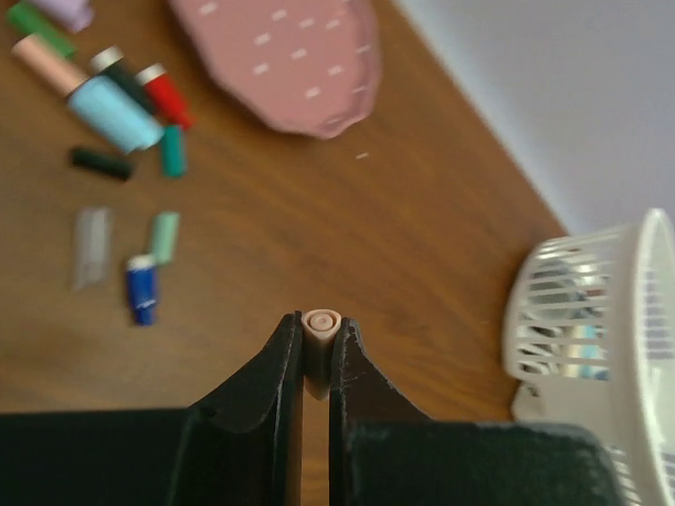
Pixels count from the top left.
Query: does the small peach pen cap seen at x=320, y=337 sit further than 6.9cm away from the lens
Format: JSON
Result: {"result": true}
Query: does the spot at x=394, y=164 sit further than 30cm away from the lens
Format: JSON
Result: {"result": true}
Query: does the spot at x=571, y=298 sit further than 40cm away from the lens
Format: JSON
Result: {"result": true}
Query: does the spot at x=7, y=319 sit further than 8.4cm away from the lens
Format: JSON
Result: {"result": true}
